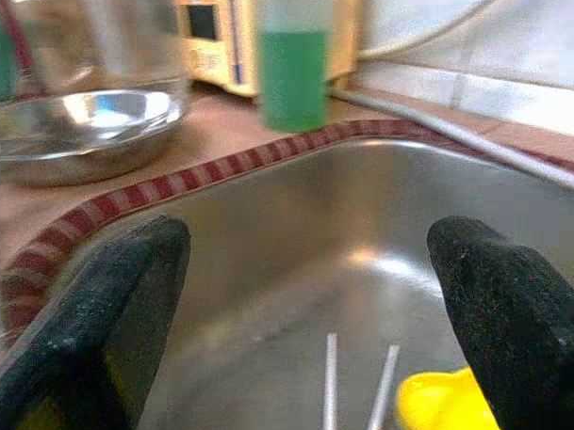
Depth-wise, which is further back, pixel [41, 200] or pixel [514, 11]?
pixel [514, 11]
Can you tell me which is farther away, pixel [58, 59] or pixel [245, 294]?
pixel [58, 59]
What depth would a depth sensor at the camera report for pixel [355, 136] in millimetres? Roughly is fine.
346 mm
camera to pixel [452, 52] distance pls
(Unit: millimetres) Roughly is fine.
366 mm
